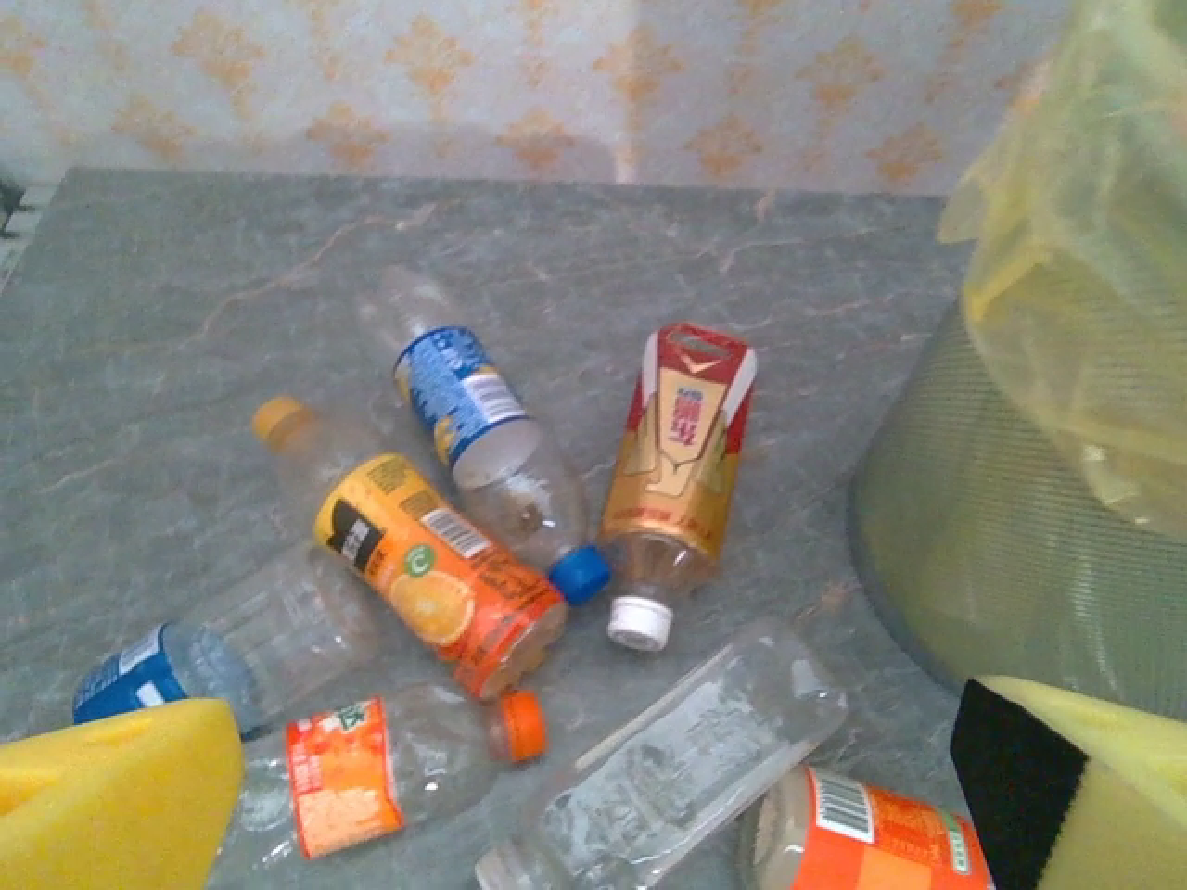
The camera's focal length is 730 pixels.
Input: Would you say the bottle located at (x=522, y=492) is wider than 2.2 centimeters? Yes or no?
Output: yes
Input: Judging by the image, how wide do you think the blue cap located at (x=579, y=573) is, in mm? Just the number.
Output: 28
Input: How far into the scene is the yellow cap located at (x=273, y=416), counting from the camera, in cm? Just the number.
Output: 40.5
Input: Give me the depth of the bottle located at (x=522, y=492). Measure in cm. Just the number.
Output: 38.3
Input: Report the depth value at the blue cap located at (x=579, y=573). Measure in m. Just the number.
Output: 0.366
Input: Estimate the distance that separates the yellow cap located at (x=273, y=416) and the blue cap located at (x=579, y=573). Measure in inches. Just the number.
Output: 7.6
